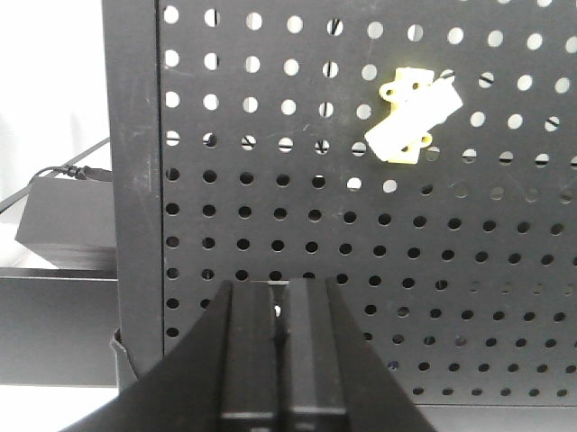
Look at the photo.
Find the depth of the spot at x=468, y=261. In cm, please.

Roughly 20 cm

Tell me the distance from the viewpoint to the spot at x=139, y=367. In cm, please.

Roughly 22 cm

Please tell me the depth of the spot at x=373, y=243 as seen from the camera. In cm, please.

Roughly 20 cm

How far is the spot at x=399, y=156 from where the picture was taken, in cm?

Roughly 18 cm

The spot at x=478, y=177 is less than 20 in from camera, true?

Yes

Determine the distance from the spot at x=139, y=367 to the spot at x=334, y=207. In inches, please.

Roughly 5 in

